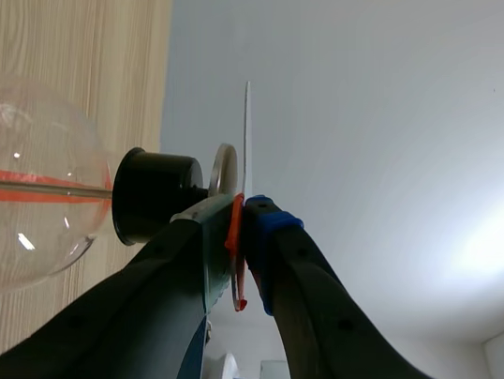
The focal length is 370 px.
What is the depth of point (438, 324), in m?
2.362
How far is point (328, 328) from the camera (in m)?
0.066
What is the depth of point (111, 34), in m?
0.361
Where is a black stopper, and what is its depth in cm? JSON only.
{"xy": [156, 186], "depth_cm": 13.5}
